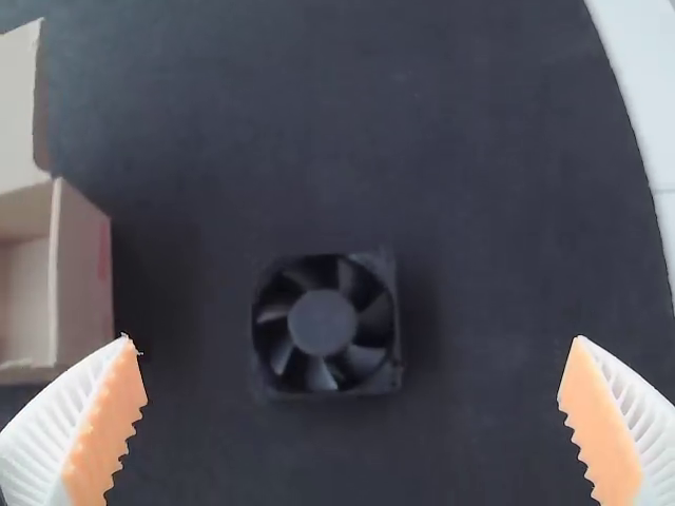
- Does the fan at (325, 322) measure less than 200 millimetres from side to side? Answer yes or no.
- yes
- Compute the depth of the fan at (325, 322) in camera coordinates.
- Looks like 14.1 inches.
